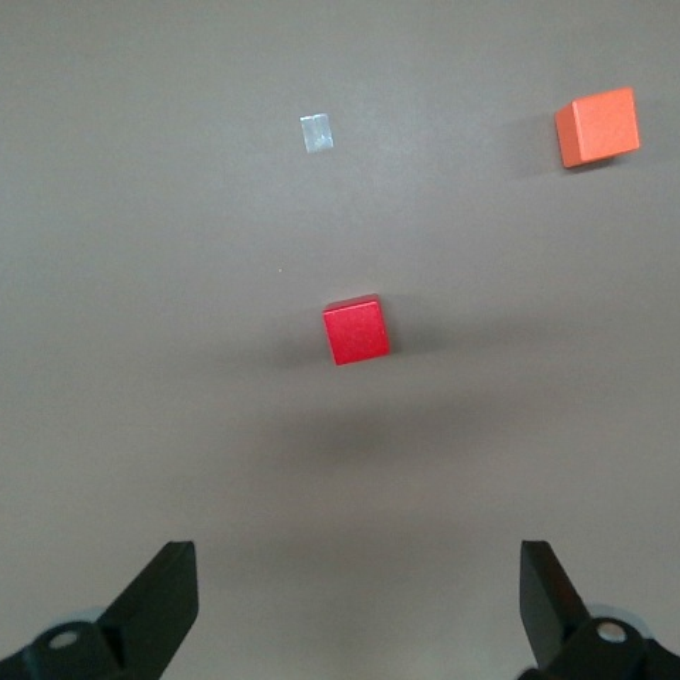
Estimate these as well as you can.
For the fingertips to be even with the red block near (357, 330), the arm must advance 31.8 cm.
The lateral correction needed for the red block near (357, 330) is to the left.
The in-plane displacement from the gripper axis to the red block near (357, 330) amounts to 2.2 cm to the left and 4.8 cm up.
